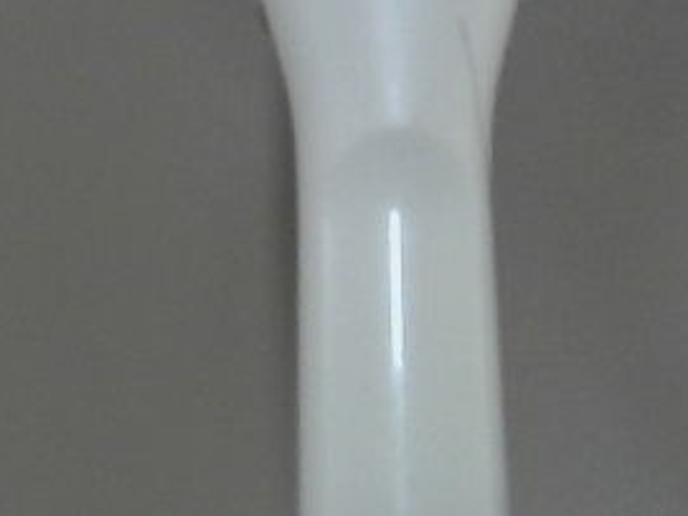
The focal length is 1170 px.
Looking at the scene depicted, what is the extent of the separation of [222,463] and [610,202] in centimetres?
14.0

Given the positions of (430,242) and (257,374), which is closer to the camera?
(430,242)

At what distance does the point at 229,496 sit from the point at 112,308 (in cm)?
6.8

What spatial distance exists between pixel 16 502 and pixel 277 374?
0.098m

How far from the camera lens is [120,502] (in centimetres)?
37.3

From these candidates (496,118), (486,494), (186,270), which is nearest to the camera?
(486,494)

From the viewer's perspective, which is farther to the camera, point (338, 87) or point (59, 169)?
point (59, 169)

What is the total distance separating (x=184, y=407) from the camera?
0.363 m

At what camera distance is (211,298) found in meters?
0.354

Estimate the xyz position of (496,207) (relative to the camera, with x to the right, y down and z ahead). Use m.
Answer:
(0.043, -0.014, 0.333)

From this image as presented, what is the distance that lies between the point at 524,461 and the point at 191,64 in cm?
15.0

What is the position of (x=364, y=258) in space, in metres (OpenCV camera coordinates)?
(0.002, 0.000, 0.144)

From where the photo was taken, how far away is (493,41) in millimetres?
154

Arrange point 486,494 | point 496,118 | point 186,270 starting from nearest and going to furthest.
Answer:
point 486,494 → point 496,118 → point 186,270

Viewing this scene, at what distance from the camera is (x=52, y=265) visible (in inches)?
14.25

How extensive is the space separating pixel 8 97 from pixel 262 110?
0.080 meters

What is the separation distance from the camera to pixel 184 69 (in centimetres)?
34.2

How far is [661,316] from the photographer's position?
0.330 metres

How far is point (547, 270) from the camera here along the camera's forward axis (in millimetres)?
334

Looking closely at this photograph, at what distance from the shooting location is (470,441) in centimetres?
14.1

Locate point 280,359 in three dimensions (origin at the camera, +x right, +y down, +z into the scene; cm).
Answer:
(-1.9, 3.0, 35.4)

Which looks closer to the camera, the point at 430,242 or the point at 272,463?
the point at 430,242

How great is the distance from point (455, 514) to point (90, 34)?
244mm
